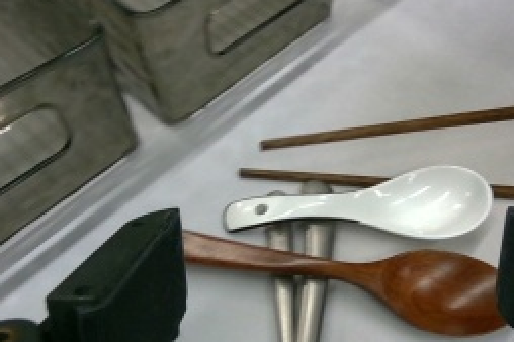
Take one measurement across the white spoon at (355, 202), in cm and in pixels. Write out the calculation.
True size ≈ 13.1 cm
Edges: (231, 202), (490, 202)
Size in the image = 490 − 231 = 259 px
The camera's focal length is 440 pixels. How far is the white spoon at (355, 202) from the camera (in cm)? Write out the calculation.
Distance from the camera = focal length × true size ÷ size in the image = 440 × 13.1 ÷ 259 = 22.3 cm
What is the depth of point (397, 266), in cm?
20.6
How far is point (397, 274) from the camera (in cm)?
20.3
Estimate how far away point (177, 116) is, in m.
0.251
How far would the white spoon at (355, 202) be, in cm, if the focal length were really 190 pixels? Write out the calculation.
Distance from the camera = focal length × true size ÷ size in the image = 190 × 13.1 ÷ 259 = 9.6 cm
